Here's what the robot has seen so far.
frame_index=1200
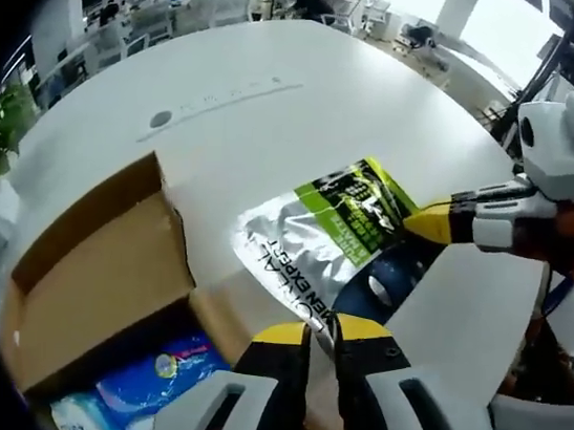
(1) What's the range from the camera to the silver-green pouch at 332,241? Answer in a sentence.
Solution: The distance between the camera and the silver-green pouch at 332,241 comes out to 15.0 cm.
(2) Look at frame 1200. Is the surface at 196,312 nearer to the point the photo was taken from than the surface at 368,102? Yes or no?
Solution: yes
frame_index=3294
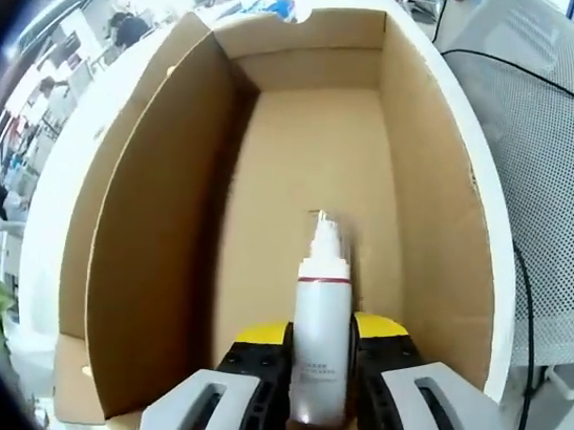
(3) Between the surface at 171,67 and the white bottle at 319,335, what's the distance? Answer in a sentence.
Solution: The vector from the surface at 171,67 to the white bottle at 319,335 has a length of 27.6 cm.
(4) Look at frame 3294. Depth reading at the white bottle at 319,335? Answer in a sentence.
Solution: The camera sees the white bottle at 319,335 at a depth of 9.0 cm.
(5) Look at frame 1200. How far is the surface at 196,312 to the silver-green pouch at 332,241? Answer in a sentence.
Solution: The vector from the surface at 196,312 to the silver-green pouch at 332,241 has a length of 9.8 cm.
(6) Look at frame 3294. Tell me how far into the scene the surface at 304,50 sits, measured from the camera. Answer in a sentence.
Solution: The surface at 304,50 lies at roughly 16.0 cm from the camera.
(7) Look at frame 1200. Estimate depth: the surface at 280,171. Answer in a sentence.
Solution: The surface at 280,171 lies at roughly 24.5 cm from the camera.
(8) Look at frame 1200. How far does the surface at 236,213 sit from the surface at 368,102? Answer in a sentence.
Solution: A straight line from the surface at 368,102 to the surface at 236,213 would be 30.3 cm long.
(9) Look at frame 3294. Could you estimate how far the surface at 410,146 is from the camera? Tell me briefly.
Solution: The surface at 410,146 is at a depth of 11.3 cm.
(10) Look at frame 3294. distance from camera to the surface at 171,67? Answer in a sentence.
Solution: Along the camera's viewing axis, the surface at 171,67 is 18.2 cm out.
